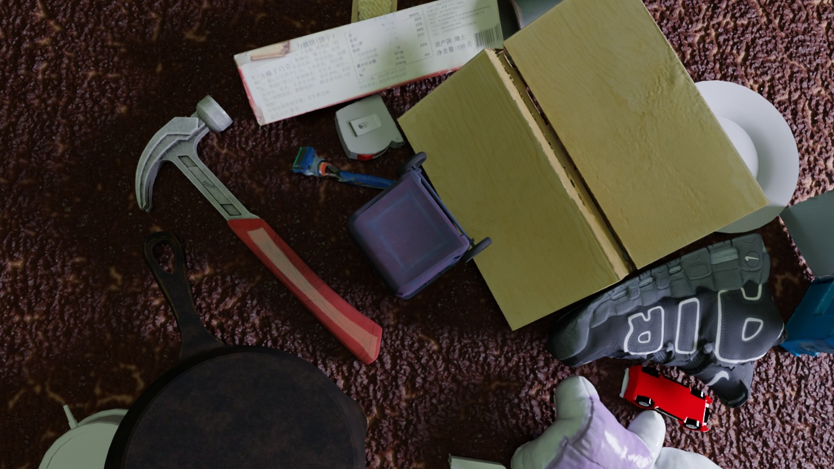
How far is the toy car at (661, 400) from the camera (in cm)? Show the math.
Edge pixels: (623, 377), (709, 416)
True size: about 9.6 cm
Size in the image = sqrt((709 - 623)^2 + (416 - 377)^2) = 94 px
Focal length: about 600 px
Distance from the camera = focal length * true size / size in the image = 600 * 9.6 / 94 = 61.3 cm
